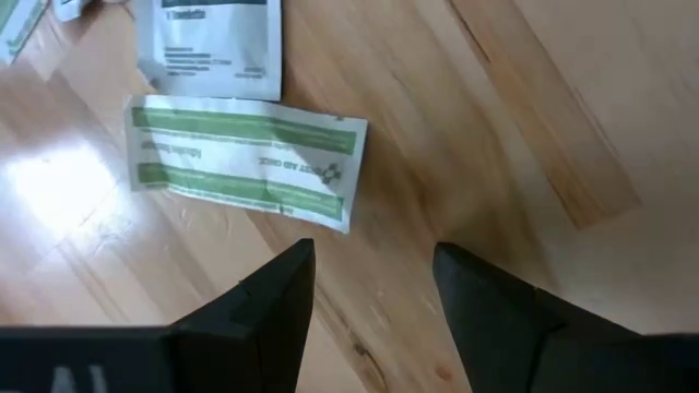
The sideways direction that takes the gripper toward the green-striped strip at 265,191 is left.
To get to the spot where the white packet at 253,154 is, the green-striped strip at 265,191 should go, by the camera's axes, 0.1 inches to the left, 0.4 inches up and 0.1 inches back.
